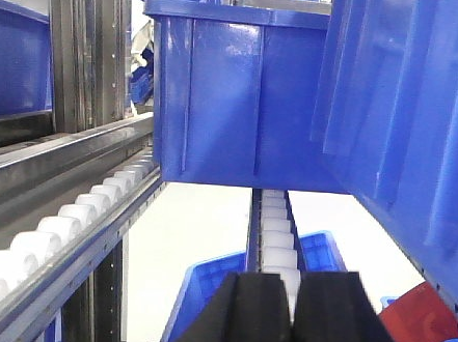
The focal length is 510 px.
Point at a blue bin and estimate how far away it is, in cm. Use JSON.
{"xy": [236, 70], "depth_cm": 49.8}
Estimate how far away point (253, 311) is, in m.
0.10
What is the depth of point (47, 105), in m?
0.93
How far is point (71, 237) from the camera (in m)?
0.40
